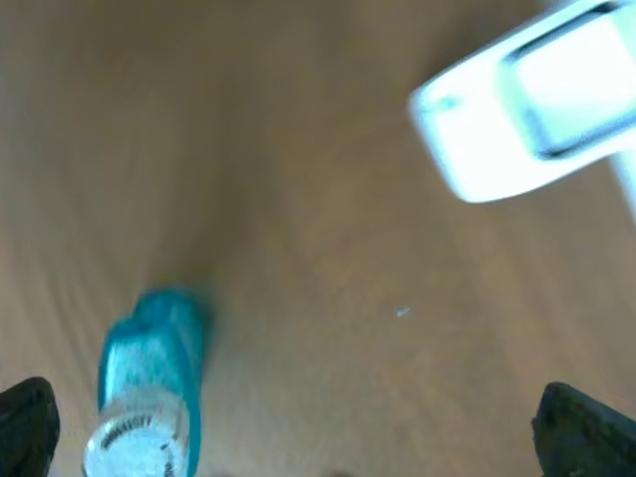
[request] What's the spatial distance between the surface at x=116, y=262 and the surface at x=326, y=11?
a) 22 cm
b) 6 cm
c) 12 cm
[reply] a
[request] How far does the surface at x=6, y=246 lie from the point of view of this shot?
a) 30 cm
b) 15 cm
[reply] a
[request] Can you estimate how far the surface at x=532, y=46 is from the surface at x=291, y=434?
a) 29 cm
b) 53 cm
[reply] a
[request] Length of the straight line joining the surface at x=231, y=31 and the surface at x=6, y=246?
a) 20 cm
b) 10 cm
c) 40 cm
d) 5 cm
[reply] a
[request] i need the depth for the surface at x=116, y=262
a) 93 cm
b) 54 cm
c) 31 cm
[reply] c
